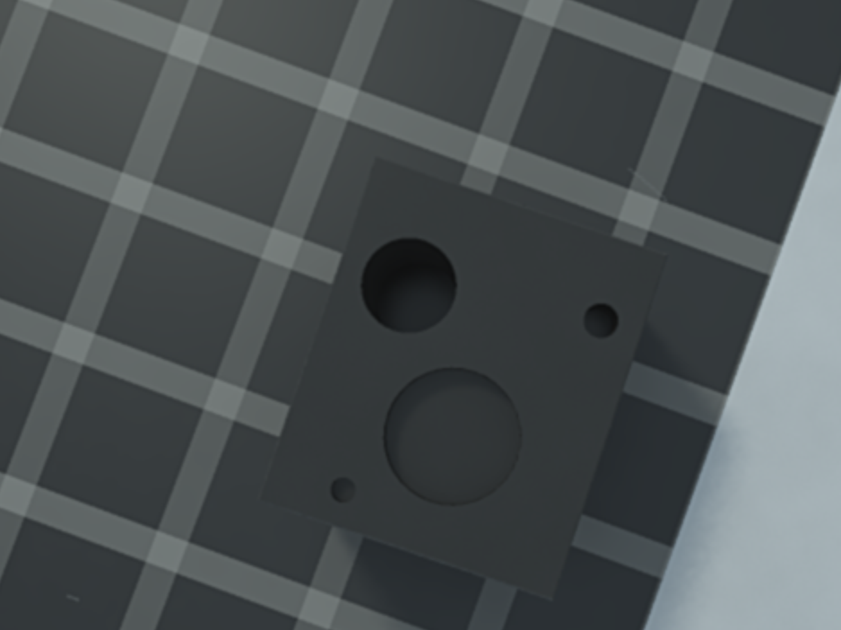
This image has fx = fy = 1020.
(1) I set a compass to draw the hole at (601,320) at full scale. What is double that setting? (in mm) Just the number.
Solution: 9
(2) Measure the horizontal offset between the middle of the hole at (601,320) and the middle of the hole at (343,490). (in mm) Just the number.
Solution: 81
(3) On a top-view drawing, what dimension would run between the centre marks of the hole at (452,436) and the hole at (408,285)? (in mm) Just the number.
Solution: 41
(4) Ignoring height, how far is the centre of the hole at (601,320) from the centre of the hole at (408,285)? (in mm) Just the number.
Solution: 51
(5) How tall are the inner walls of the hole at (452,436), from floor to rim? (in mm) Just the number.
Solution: 7
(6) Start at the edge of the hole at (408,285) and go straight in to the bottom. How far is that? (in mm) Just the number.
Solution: 41
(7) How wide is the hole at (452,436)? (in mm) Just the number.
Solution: 36
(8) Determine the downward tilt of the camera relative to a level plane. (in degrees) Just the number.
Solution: 83
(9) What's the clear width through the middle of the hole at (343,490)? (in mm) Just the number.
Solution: 7
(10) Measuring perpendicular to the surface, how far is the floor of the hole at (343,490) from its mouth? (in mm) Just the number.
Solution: 4
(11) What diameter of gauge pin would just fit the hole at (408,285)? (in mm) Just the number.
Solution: 25
